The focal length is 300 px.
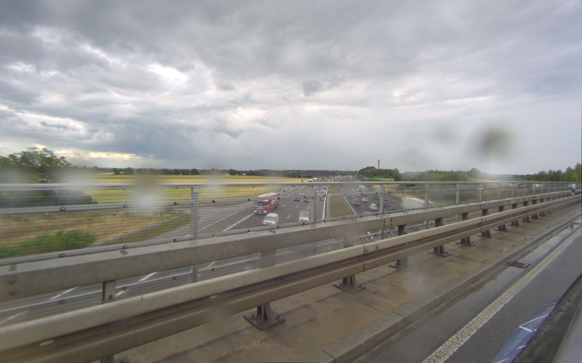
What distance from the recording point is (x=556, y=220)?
33.5 ft

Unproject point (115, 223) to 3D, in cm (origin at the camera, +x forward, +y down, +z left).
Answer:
(5416, 790, 3078)

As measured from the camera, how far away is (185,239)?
3872cm

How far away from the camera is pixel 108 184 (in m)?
2.92

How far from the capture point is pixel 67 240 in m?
32.9

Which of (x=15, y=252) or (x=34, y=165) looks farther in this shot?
(x=34, y=165)

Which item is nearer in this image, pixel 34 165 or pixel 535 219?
pixel 535 219

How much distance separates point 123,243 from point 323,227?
97.0ft

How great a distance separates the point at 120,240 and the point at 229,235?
13.7 m

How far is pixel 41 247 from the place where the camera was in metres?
29.7

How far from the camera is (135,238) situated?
3944cm

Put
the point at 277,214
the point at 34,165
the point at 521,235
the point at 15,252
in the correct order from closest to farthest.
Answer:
the point at 521,235 → the point at 15,252 → the point at 277,214 → the point at 34,165

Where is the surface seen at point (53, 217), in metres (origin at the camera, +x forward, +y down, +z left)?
(55.66, 6.95, 43.17)

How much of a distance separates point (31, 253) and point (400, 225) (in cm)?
4770

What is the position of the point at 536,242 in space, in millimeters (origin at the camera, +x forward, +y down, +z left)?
(6907, 1416, -5725)

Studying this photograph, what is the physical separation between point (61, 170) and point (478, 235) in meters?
83.5

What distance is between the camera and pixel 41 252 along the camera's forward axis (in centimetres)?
2942

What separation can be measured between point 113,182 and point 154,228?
159ft

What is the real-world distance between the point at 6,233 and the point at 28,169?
22764 millimetres

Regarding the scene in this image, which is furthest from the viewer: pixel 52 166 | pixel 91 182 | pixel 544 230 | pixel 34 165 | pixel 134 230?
pixel 52 166

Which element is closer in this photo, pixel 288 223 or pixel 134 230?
pixel 134 230

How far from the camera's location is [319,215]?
4.79m

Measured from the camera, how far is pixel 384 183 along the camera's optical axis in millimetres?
6067
